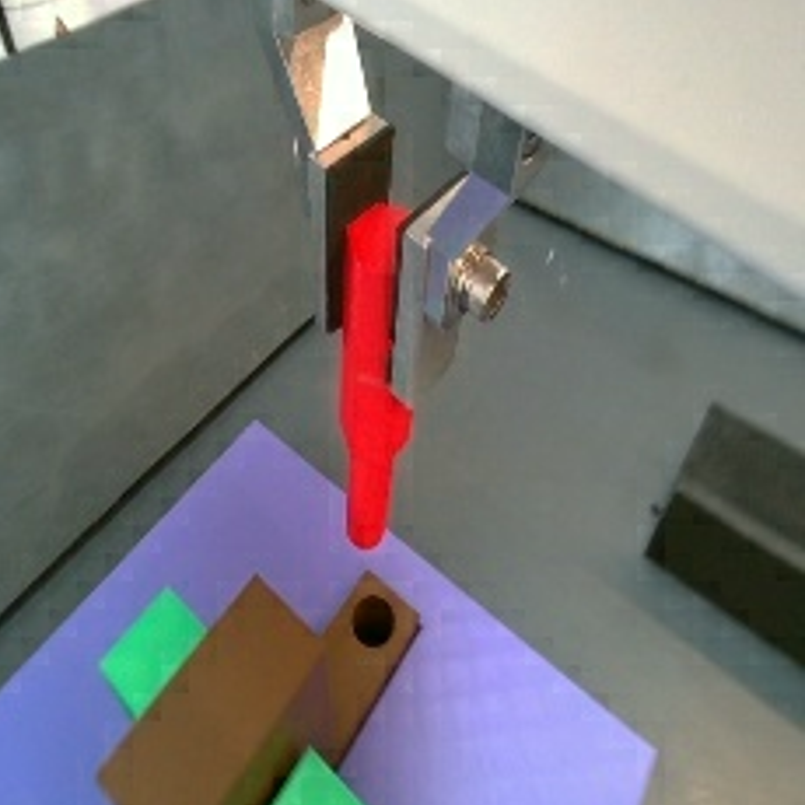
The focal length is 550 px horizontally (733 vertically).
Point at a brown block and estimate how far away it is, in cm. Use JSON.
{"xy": [194, 778], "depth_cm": 14.1}
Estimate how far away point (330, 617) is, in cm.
25.3
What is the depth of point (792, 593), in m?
0.277
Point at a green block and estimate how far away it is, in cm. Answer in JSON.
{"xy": [169, 631], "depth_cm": 19.0}
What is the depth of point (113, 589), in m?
0.262
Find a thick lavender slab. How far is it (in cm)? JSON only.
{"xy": [484, 764], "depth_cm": 21.8}
